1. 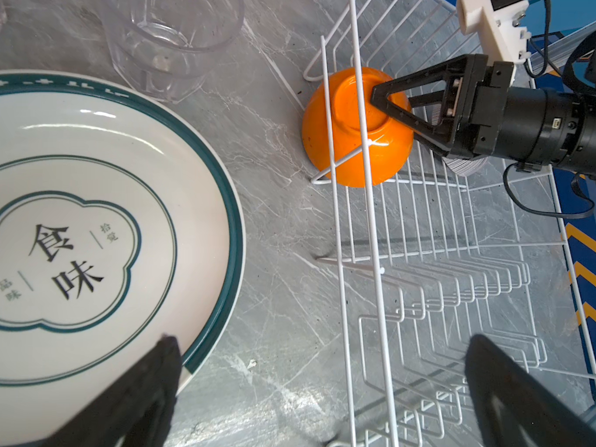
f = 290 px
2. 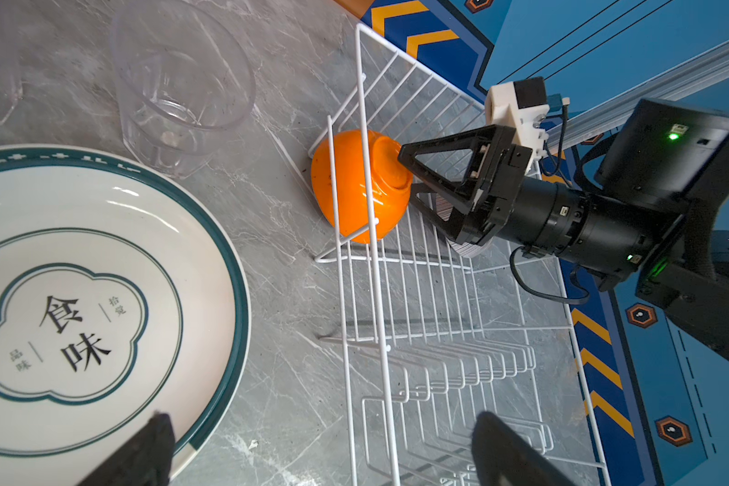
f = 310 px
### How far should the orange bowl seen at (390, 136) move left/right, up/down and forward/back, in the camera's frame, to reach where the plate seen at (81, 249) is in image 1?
Left 8.0 inches; down 3.0 inches; back 3.3 inches.

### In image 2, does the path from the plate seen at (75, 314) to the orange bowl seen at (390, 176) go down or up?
Up.

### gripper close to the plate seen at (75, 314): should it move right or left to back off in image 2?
Right.

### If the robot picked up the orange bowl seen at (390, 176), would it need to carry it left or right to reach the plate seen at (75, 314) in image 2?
Left.

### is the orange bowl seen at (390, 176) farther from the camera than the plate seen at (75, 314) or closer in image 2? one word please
Farther.

